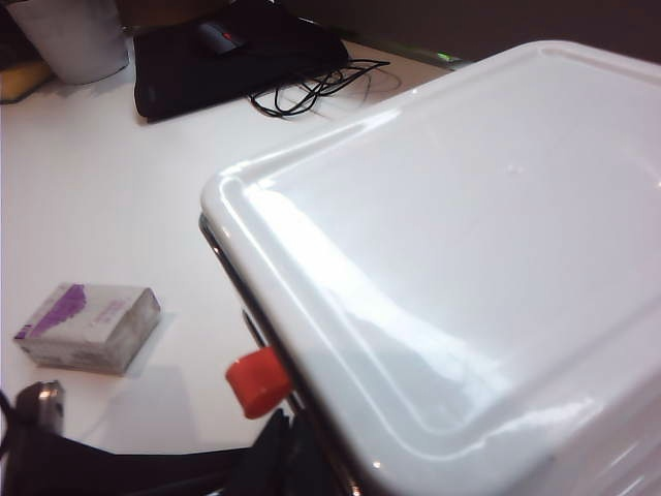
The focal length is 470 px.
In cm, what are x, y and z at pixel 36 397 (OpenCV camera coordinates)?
(-12.1, 6.1, 19.0)

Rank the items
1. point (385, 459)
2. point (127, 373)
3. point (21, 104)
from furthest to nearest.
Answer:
point (21, 104) → point (127, 373) → point (385, 459)

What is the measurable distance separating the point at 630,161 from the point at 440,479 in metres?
0.107

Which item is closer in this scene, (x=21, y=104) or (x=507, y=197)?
(x=507, y=197)

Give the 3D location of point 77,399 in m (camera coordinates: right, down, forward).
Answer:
(-0.163, 0.096, 0.297)

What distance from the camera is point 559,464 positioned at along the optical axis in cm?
8.2

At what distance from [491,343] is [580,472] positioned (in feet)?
0.090

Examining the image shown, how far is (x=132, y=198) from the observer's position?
18.52 inches

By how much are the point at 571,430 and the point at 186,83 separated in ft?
2.093

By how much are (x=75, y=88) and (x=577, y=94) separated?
0.792 metres

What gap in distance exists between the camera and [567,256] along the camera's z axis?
112 mm

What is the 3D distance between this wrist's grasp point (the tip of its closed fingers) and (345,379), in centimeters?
1.5

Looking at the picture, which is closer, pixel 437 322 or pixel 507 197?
pixel 437 322

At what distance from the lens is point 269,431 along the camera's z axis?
9.0cm

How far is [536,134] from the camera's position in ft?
0.503

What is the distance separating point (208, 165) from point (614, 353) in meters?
0.460

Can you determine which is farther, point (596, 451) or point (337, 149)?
point (337, 149)

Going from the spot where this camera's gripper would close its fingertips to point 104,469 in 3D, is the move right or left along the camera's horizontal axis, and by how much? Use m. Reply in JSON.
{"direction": "left", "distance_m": 0.066}

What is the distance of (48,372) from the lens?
0.317m

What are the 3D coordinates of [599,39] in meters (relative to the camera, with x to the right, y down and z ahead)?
(0.222, -0.174, 0.397)

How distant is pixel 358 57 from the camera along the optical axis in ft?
2.140

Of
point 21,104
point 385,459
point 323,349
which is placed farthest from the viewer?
point 21,104

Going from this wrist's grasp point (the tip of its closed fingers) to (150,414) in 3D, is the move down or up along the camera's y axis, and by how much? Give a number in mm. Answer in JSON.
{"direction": "down", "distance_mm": 63}

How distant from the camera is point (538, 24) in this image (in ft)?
1.426

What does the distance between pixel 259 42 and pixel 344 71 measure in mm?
157

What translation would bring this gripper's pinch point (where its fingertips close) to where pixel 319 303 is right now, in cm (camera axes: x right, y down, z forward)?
(0.5, -2.3, 1.8)

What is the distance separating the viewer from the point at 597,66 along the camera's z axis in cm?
18.1
